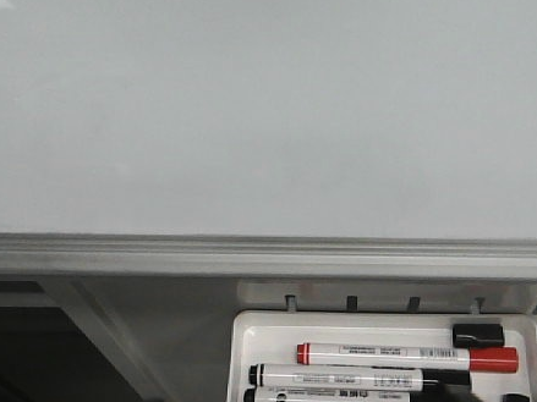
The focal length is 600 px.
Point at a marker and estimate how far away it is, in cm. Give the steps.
Pixel: (500, 359)
Endpoints: (297, 354), (517, 360)
Size in the image = √((517 − 297)² + (360 − 354)²) = 220 px
Actual size ≈ 14.2 cm
Distance = focal length × actual size / size in the image = 600 × 14.2 / 220 = 38.7 cm
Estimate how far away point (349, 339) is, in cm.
39.9
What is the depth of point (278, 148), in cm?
24.3
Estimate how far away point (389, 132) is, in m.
0.24
